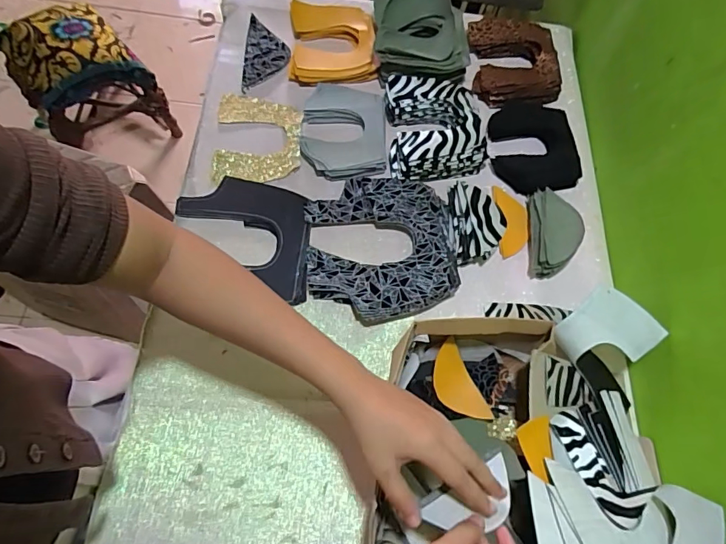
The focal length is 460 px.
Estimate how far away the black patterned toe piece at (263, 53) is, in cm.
73.9
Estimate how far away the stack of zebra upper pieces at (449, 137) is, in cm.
69.0
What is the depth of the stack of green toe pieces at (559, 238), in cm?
64.1
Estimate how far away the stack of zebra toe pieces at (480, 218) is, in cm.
64.3
